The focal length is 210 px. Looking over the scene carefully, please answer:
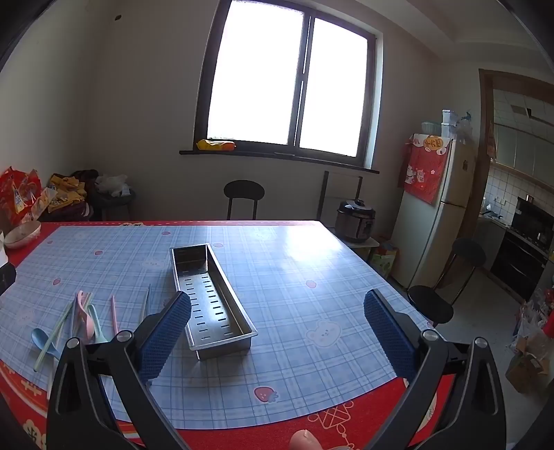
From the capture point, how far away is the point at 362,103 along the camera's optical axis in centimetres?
154.2

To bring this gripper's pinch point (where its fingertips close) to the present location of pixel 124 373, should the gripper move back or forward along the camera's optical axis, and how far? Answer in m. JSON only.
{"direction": "back", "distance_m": 0.086}

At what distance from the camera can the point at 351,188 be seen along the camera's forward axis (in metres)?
1.673

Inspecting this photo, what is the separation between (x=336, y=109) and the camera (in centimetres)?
151.0

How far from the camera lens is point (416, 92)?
1.411 m

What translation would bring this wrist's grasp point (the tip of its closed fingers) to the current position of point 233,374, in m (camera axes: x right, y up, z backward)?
(-0.059, -0.160, -0.108)

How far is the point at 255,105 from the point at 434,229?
65.13 inches

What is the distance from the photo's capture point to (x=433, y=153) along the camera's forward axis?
128.0 centimetres

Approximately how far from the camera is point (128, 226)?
0.601 metres

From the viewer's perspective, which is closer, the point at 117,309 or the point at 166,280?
the point at 117,309

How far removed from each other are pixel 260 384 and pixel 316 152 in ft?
5.361

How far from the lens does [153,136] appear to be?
1.111 metres

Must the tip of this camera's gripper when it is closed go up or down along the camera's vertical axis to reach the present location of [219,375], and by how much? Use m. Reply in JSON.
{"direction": "down", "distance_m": 0.160}

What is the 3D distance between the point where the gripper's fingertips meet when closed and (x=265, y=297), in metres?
0.290

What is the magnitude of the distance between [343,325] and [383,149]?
175.0 cm

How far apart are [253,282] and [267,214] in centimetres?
114.0

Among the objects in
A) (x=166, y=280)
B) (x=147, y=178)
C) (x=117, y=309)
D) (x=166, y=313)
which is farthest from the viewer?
(x=147, y=178)

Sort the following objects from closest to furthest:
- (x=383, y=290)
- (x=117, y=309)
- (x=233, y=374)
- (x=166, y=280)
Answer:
(x=233, y=374) → (x=117, y=309) → (x=166, y=280) → (x=383, y=290)

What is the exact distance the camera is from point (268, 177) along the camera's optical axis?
1.450 meters

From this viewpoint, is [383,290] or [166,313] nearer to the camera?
[166,313]

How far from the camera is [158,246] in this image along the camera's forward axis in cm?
51.7

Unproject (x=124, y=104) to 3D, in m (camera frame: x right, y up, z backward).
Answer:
(-0.989, 0.829, -0.947)

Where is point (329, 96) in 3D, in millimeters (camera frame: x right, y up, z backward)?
(437, 1085, -1446)

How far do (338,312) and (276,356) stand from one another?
0.522 ft

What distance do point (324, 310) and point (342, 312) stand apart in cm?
3.6

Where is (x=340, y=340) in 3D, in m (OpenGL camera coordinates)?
(0.108, -0.185, -0.310)

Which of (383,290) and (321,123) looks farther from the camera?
(321,123)
